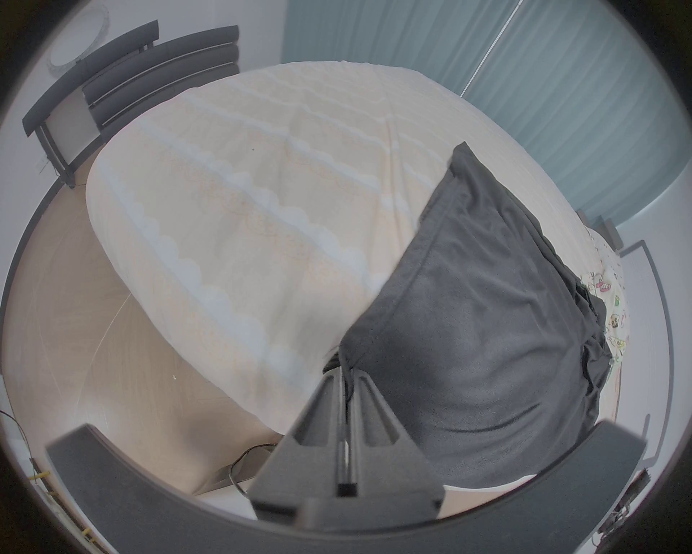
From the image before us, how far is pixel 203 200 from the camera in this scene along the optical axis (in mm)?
114

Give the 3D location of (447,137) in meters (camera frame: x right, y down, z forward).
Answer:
(0.186, -0.252, 0.262)

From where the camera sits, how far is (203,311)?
94mm

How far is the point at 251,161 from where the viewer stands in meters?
0.137

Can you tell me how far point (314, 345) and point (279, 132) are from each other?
205mm

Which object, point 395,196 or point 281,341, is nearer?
point 281,341

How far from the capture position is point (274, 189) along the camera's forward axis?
0.432ft

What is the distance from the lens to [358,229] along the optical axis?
0.444 ft

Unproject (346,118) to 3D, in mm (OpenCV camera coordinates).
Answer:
(2, -211, 202)

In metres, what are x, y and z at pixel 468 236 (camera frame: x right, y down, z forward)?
(0.118, -0.038, 0.156)

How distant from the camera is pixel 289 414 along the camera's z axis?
90mm

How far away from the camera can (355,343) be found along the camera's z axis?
0.337 feet

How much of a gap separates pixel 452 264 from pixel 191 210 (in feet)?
0.675

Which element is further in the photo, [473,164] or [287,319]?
[473,164]

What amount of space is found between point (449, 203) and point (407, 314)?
0.427ft

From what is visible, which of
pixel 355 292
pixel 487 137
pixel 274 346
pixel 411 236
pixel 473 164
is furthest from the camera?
pixel 487 137

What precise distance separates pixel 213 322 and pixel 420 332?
0.126m

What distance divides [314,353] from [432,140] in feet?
1.083

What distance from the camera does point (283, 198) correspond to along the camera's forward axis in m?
0.131

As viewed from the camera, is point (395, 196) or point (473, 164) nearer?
point (395, 196)

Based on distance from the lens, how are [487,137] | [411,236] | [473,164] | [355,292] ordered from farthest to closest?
1. [487,137]
2. [473,164]
3. [411,236]
4. [355,292]

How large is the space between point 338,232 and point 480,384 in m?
0.157

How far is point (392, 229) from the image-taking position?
0.470 feet
